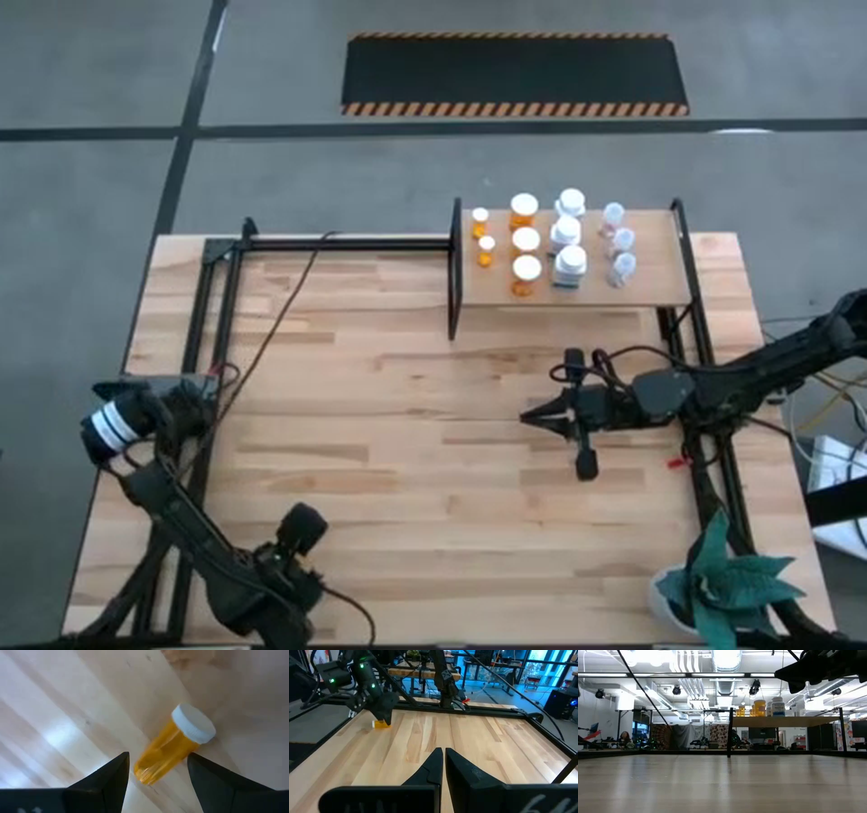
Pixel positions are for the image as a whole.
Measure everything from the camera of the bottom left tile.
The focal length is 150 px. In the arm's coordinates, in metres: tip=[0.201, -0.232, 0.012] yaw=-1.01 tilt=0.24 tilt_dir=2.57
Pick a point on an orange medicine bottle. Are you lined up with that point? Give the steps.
Orange medicine bottle: pixel (169, 751)
Where the gripper would land: (159, 758)
Gap right in the image ≈ 0.006 m
Gap up in the image ≈ 0.007 m
Image right, in the arm's axes = (cos(yaw), sin(yaw)) = (cos(-1.01), sin(-1.01)) = (0.532, -0.847)
Image up, in the arm's axes = (-sin(yaw), cos(yaw)) = (0.847, 0.532)
Move = gap right × image right + gap up × image up = 0.006 × (0.532, -0.847) + 0.007 × (0.847, 0.532) = (0.009, -0.001) m
Goal = tip + move = (0.201, -0.232) + (0.009, -0.001) = (0.210, -0.233) m
Length of the move = √(0.009² + (-0.001)²) = 0.009 m
Lined up (within 0.02 m)? 0.009 < 0.02, so yes
